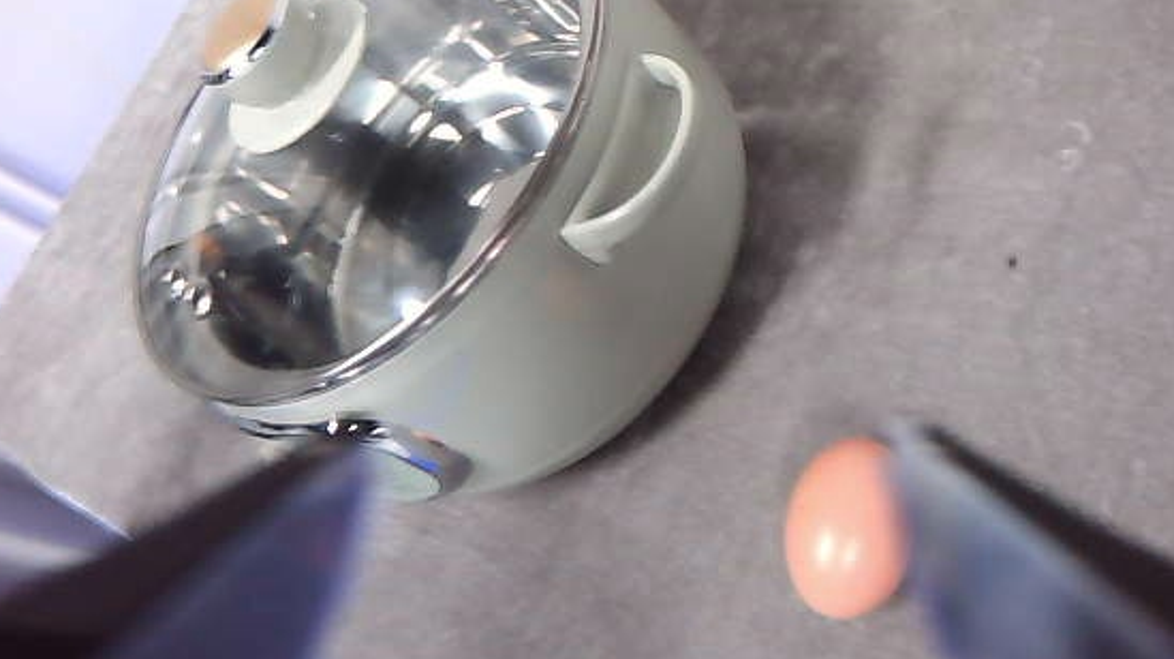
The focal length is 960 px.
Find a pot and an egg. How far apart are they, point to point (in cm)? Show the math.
Pot: pixel (638, 253), depth ~ 34.4 cm
Egg: pixel (850, 525), depth ~ 31.3 cm
Gap across the image ~ 11.1 cm
Depth gap = 34.4 - 31.3 = 3.1 cm
Total distance = sqrt(gap across the image**2 + depth gap**2) = sqrt(11.1**2 + 3.1**2) = 11.5 cm
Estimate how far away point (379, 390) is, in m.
0.325
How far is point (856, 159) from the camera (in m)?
0.416
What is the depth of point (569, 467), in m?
0.425
